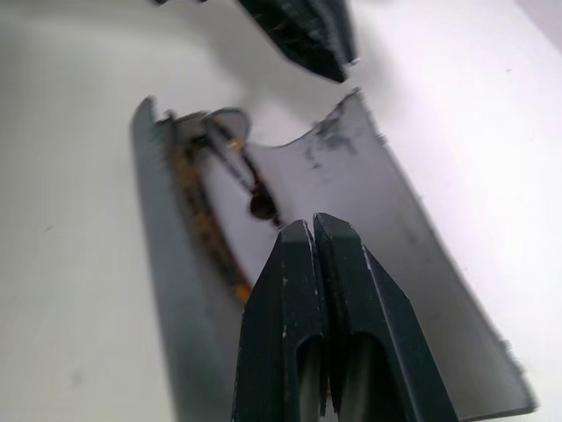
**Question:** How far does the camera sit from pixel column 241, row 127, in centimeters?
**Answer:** Roughly 17.7 centimeters.

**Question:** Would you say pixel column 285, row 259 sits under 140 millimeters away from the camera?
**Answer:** yes

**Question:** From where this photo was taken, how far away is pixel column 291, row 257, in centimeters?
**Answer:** 7.2 centimeters or so.

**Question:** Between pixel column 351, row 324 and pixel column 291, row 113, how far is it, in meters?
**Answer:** Looks like 0.175 meters.

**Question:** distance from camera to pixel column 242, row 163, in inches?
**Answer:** It's about 6.3 inches away.

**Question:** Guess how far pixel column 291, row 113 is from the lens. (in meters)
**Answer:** That's 0.213 meters.

